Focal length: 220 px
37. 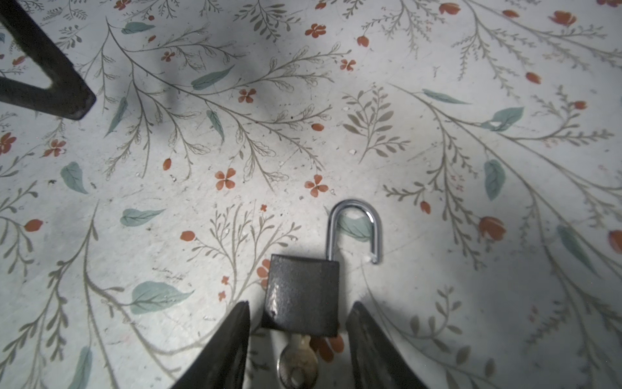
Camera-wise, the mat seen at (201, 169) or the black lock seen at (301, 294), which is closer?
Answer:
black lock
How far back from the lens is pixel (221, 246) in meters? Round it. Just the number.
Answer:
0.12
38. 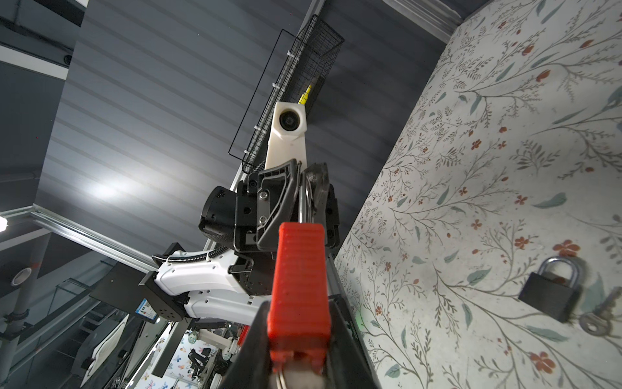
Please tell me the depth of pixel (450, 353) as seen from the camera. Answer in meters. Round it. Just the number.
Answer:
0.25
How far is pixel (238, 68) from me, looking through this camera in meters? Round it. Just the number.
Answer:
0.63
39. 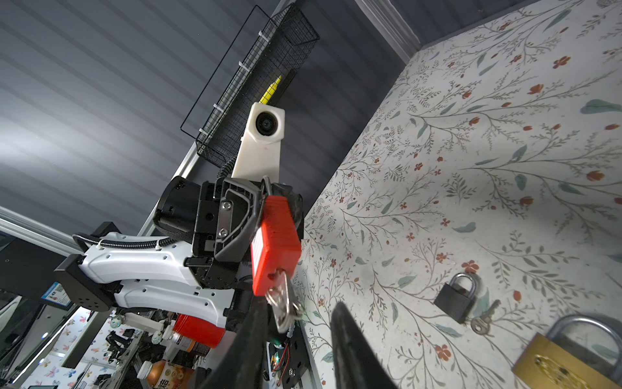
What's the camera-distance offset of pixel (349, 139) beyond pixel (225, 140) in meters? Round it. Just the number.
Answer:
0.10
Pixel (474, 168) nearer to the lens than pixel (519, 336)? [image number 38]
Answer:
no
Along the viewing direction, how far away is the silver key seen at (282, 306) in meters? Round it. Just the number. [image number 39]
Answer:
0.11
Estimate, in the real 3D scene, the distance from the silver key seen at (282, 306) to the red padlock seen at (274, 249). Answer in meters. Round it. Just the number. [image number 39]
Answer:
0.03
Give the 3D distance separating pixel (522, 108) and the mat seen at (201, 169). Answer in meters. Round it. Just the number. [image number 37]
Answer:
0.20
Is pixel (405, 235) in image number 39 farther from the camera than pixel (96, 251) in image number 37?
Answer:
yes
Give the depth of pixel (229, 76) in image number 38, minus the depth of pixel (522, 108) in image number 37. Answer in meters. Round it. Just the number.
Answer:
0.50
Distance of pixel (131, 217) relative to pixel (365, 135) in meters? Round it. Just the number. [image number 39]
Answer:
0.72
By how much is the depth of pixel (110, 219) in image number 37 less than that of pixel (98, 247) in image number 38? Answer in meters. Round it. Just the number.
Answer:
0.55
